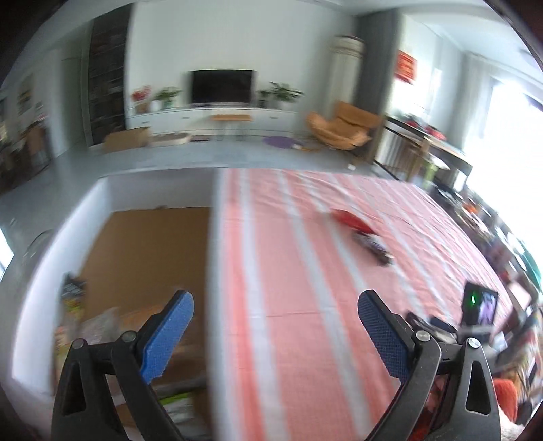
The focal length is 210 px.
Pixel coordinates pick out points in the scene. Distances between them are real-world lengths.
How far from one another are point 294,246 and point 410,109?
290.9cm

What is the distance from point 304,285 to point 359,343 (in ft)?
0.433

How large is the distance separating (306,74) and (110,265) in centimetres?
313.6

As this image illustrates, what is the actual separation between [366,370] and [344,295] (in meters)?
0.137

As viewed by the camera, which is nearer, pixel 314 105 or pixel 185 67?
pixel 185 67

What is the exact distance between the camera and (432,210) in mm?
650

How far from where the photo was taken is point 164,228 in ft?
1.270

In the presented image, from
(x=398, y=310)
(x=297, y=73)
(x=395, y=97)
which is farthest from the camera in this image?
(x=297, y=73)

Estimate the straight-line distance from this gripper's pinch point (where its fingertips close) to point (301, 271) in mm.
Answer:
237

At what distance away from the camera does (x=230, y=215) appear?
45.2cm

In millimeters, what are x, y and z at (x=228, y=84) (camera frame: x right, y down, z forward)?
(-611, -1994, 2229)

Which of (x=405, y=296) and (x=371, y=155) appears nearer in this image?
(x=405, y=296)

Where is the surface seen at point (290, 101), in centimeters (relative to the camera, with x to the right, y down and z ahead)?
(22.3, -182.0, 248.0)

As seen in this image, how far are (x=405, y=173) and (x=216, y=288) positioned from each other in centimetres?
233.9

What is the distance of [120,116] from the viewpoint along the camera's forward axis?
6.643 ft

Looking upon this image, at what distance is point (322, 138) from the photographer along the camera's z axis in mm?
1956

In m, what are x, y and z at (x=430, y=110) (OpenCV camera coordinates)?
(2.283, -1.810, 2.017)

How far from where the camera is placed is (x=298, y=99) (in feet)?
8.239

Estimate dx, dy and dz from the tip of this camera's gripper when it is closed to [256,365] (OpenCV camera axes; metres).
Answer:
(-0.023, 0.135, 0.098)

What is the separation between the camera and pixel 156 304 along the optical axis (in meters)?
0.263

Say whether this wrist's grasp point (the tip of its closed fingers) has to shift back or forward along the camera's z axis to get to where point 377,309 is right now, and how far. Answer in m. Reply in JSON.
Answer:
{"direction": "back", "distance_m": 0.039}

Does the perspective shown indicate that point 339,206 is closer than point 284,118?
Yes

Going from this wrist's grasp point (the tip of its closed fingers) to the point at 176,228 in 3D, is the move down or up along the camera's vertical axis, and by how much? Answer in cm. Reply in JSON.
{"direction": "up", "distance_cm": 4.5}

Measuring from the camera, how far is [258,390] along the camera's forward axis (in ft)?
0.664

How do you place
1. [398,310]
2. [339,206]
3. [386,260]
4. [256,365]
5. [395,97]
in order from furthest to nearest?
[395,97]
[339,206]
[386,260]
[398,310]
[256,365]

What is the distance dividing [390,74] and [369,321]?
113.82 inches

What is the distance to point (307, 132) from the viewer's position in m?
2.792
